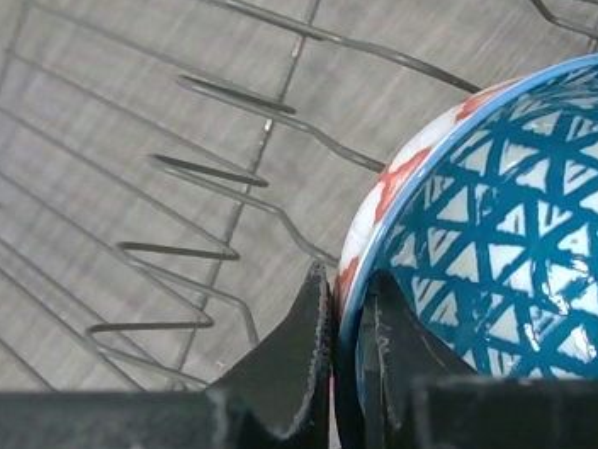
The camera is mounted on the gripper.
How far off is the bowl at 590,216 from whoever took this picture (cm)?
About 18.0 centimeters.
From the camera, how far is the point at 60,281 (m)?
It's roughly 0.371 meters from the lens.
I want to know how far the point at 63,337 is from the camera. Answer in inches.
The point at 63,337 sits about 14.4 inches away.
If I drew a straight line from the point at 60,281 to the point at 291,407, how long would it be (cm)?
32.0 centimeters or so.
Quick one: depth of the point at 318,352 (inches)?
I'd say 3.9 inches.
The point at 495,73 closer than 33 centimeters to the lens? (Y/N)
Y
